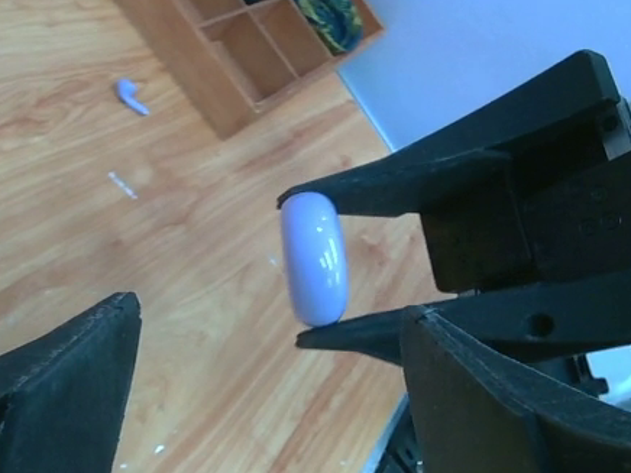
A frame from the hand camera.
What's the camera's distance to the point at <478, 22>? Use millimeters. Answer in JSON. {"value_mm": 703}
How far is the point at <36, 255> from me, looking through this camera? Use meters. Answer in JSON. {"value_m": 0.339}
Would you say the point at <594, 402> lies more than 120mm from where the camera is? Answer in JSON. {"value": false}
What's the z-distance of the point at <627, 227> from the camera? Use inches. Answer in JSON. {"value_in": 7.7}
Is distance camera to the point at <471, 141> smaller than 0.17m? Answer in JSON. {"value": false}
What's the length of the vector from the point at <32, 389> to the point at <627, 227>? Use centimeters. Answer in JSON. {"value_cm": 18.6}
